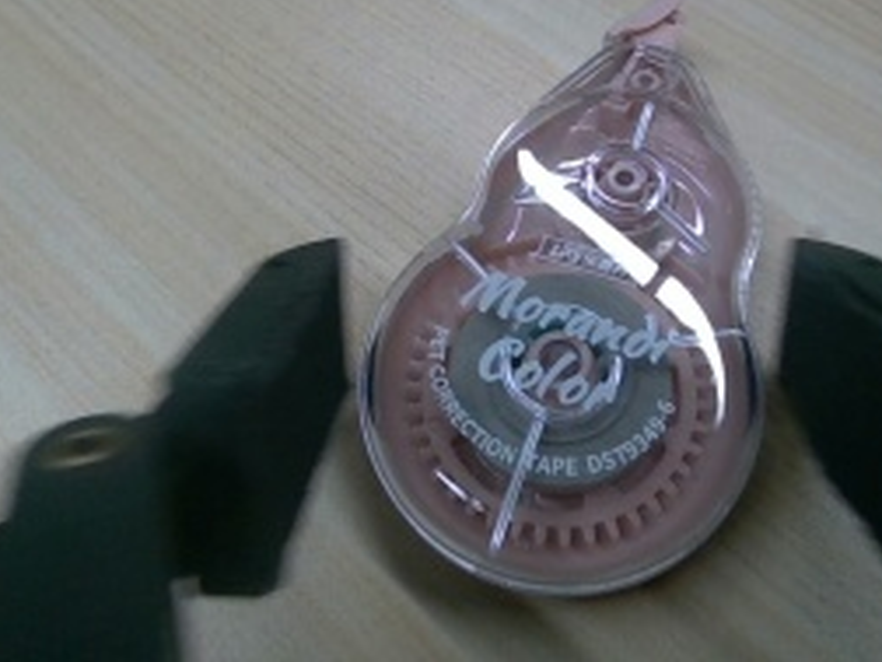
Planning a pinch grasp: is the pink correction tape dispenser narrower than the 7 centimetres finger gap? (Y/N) Y
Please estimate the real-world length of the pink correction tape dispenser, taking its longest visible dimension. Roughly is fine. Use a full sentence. Physically, the pink correction tape dispenser is about 6 centimetres in length.
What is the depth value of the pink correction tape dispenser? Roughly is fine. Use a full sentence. The image puts the pink correction tape dispenser at a depth of 8 centimetres.
